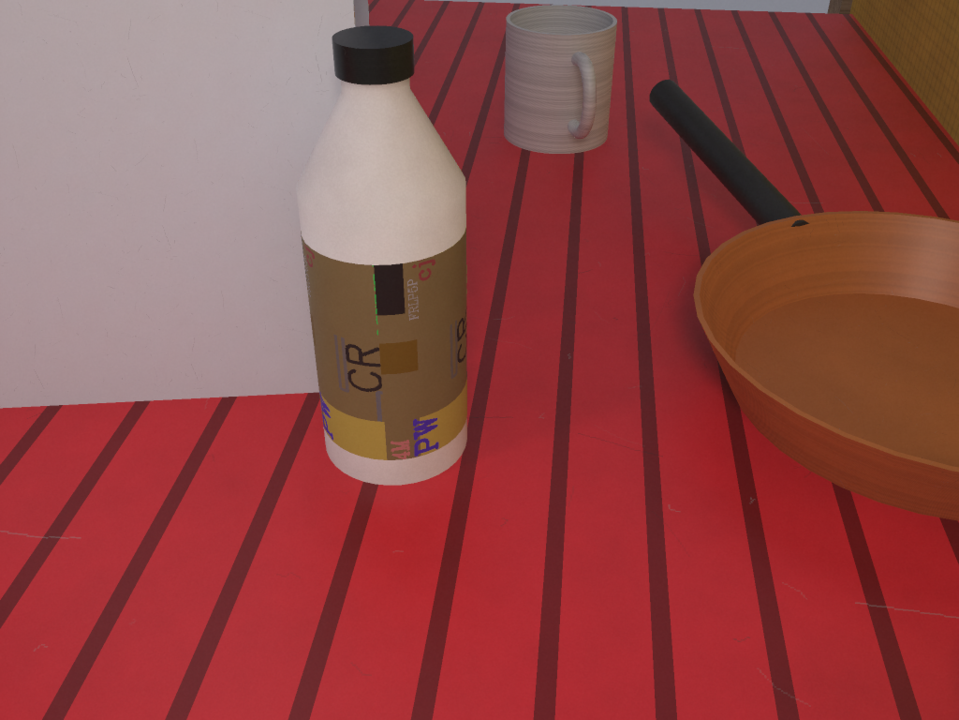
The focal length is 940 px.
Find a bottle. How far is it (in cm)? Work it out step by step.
Location: (386, 270)
Endpoints: (380, 25), (383, 484)
Size in pixels = √((383 − 380)² + (484 − 25)²) = 459 px
Real size ≈ 19.5 cm
Depth = focal length × real size / size in pixels = 940 × 19.5 / 459 = 39.9 cm
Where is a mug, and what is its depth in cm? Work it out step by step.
Location: (558, 78)
Endpoints: (504, 78), (611, 80)
Size in pixels = √((611 − 504)² + (80 − 78)²) = 107 px
Real size ≈ 8.3 cm
Depth = focal length × real size / size in pixels = 940 × 8.3 / 107 = 72.9 cm
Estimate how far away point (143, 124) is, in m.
0.397
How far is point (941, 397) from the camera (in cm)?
47.6
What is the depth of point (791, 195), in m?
0.683
